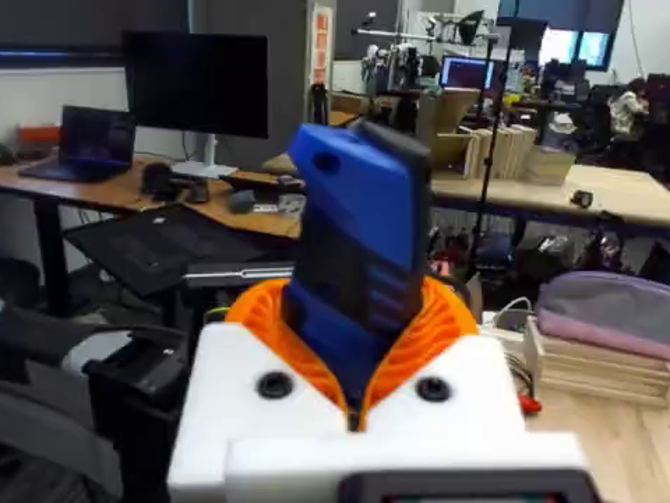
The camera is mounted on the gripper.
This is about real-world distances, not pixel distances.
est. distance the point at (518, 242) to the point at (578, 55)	3.01 meters
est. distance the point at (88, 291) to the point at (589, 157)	3.84 meters
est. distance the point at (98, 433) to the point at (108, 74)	2.30 meters
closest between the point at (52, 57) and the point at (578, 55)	The point at (52, 57)
